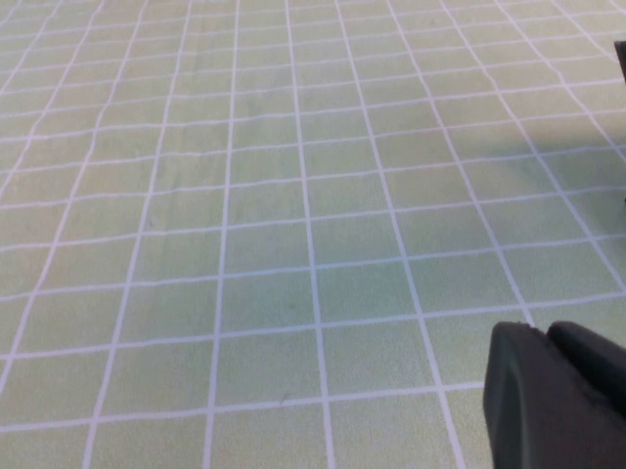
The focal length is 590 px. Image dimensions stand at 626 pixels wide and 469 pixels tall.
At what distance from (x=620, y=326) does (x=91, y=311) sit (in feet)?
0.834

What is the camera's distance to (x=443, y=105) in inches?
17.08

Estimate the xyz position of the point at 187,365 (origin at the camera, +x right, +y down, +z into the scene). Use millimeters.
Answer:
(-56, 57, 272)

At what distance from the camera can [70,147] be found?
42.6 centimetres

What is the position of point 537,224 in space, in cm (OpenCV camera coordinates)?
(12.5, -1.0, 32.7)

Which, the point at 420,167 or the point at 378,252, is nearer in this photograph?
the point at 378,252

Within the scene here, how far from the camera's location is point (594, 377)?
91 millimetres

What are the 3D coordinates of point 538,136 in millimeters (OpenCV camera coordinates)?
(151, -70, 393)

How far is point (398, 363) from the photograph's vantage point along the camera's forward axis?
0.865 ft

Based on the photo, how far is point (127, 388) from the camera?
26.6cm

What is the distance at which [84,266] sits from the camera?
0.329 m

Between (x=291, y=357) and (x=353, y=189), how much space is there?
132 mm

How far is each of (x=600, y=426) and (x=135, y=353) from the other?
0.790ft

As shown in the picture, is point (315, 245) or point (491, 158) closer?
point (315, 245)

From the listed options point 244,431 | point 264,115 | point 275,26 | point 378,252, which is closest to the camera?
point 244,431

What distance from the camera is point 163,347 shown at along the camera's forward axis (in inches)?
11.09

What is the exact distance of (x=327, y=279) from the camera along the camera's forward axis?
30.7 cm

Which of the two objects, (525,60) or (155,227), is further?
(525,60)

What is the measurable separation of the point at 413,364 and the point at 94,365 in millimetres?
147

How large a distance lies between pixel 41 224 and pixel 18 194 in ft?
0.136

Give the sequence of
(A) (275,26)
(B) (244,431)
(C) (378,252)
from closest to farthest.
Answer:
(B) (244,431)
(C) (378,252)
(A) (275,26)

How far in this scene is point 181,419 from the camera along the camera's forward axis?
251 millimetres

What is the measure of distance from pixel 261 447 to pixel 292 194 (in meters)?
0.169
